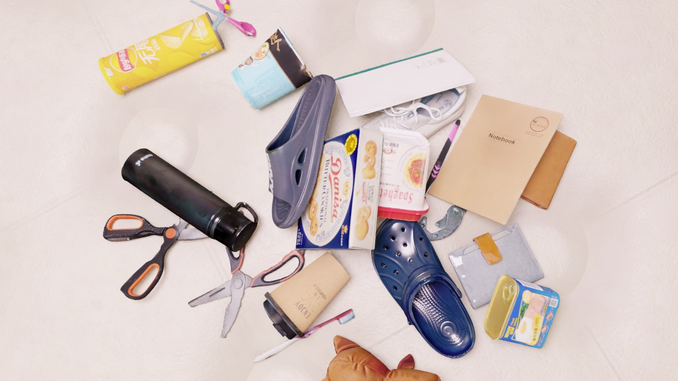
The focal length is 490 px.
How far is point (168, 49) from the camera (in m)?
0.848
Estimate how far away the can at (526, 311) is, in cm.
77.2
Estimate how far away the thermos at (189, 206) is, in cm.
83.7
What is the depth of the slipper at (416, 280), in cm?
78.3
